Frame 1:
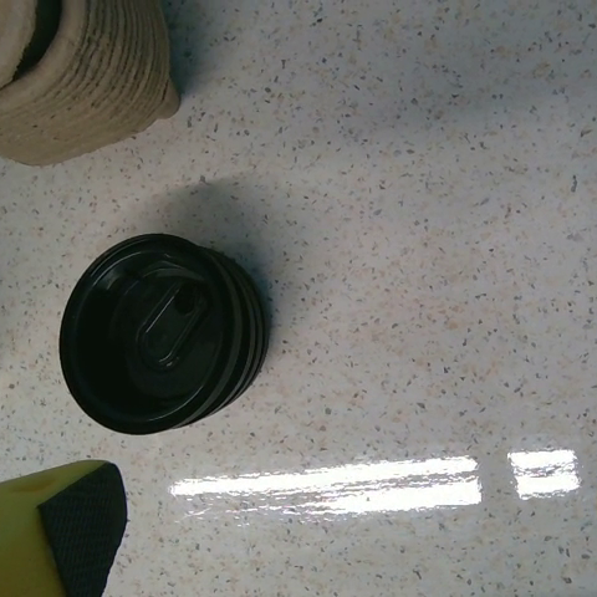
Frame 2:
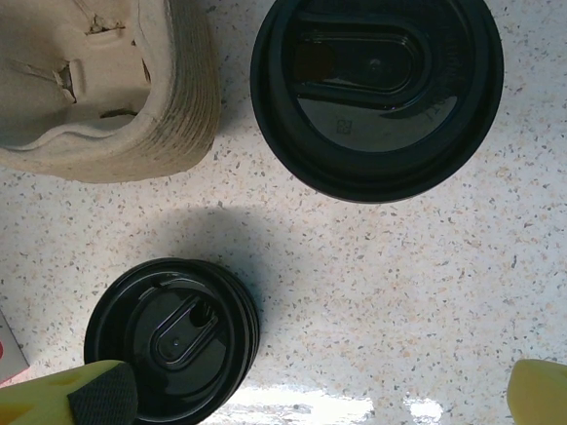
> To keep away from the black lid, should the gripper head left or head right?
left
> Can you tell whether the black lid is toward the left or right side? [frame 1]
left
